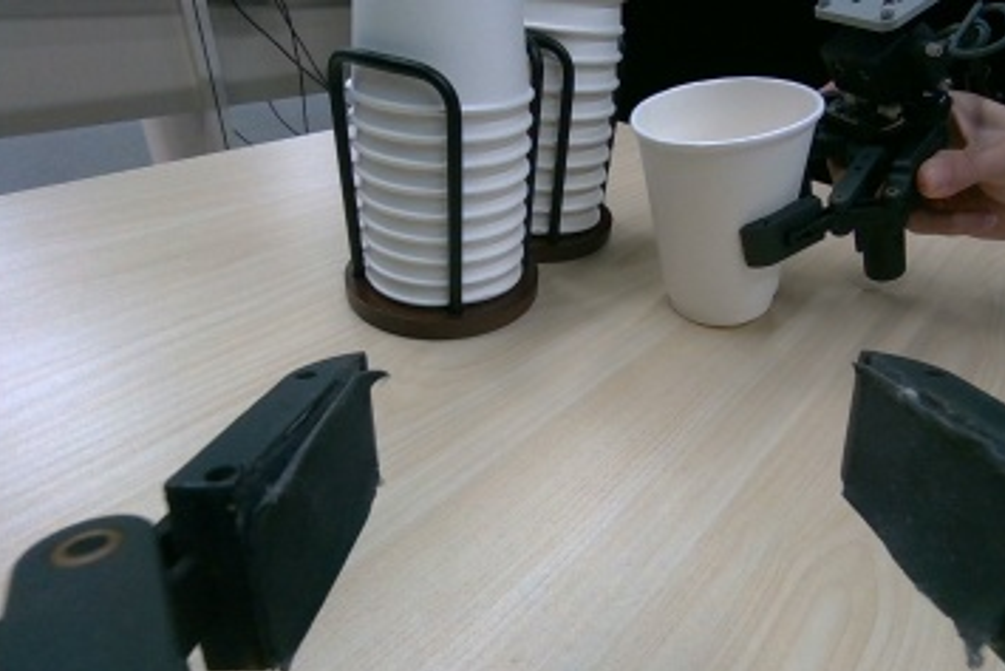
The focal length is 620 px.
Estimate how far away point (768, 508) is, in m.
0.24
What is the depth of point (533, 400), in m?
0.28
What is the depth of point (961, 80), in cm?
29.3
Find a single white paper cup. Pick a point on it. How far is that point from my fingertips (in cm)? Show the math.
Where the fingertips would meet: at (615, 380), depth ≈ 11.4 cm
Single white paper cup: at (723, 199), depth ≈ 28.7 cm
Forward = object depth - fingertip depth = 28.7 - 11.4 = 17.3 cm
Right of the fingertips ≈ 6.5 cm
Down from the fingertips ≈ -7.3 cm
Straight-line distance = √(forward² + right² + down²) = √(17.3² + 6.5² + (-7.3)²) = 19.9 cm
